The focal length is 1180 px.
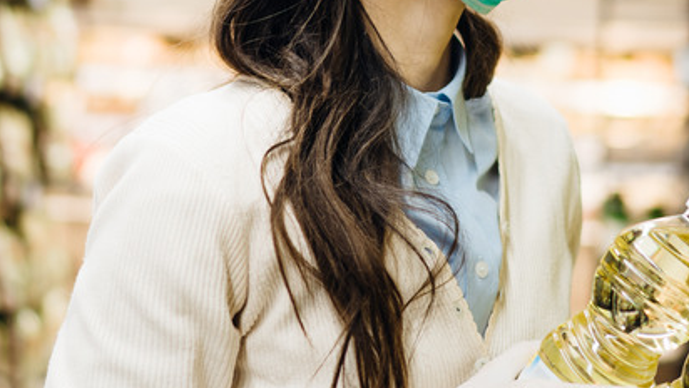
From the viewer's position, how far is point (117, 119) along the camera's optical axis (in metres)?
6.44

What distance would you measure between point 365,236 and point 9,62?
3.44m

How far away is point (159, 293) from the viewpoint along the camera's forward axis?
1.19 metres

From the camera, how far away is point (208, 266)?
3.94 feet

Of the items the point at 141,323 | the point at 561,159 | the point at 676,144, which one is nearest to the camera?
the point at 141,323

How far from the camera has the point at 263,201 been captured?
49.2 inches

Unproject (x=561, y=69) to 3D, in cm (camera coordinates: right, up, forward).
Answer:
(108, 62, 584)

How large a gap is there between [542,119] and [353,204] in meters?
0.42

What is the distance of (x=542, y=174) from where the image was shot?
1485mm

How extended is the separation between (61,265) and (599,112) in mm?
2451

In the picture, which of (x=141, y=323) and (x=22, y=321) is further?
(x=22, y=321)

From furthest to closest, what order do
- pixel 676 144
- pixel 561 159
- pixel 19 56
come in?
pixel 676 144 → pixel 19 56 → pixel 561 159

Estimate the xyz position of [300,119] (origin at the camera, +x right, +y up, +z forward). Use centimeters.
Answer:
(-5, 8, 129)

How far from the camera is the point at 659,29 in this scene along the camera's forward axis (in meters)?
5.74

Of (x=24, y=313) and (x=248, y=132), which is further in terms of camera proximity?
(x=24, y=313)

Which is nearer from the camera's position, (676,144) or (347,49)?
(347,49)

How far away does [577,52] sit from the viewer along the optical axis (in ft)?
19.4

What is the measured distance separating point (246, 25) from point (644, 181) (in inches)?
185

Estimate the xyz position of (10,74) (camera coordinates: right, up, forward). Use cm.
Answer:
(-123, 44, 441)

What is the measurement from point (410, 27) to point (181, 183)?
1.23 feet

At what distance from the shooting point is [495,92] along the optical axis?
162 cm

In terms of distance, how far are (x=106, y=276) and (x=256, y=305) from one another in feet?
0.52

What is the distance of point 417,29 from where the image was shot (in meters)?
1.42
